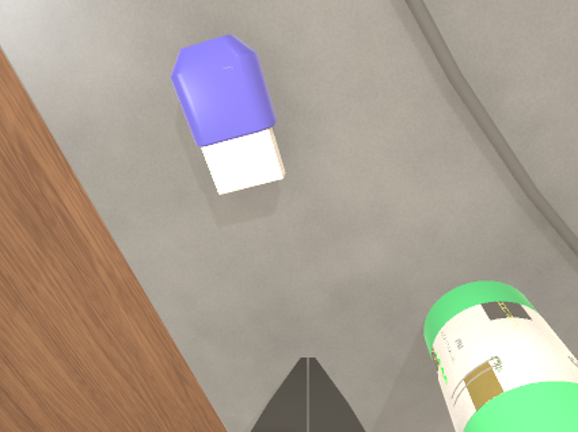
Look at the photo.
Input: The spot at pixel (182, 2) or the plug at (229, 111) — which is the hand nearer to?
Output: The plug at (229, 111)
Input: How far away along the pointing direction is the spot at pixel (152, 35) from the gripper fingertips (centimeters)?
Output: 0.6cm
Input: Measure the sideways offset of the bottle at (531, 412) from the jaws. [centimeters]
Output: Right 5.7cm
